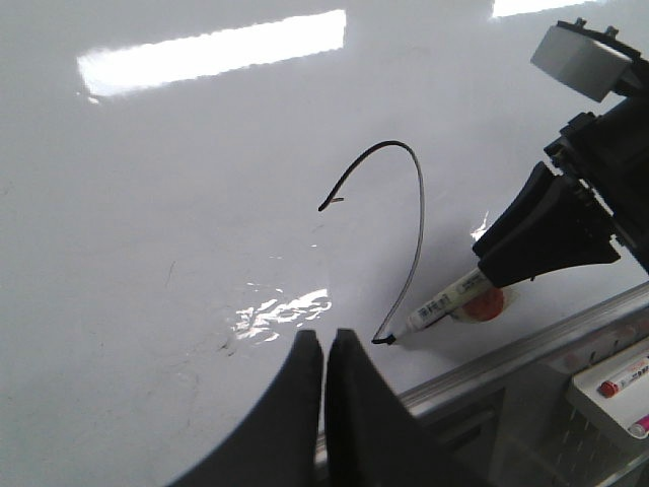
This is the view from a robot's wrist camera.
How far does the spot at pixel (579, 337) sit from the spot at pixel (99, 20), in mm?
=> 419 millimeters
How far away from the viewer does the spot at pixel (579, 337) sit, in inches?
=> 16.0 inches
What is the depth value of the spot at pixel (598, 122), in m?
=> 0.265 meters
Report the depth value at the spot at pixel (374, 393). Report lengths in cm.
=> 8.4 centimeters
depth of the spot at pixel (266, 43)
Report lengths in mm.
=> 362 millimeters
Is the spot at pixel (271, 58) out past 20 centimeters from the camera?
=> yes
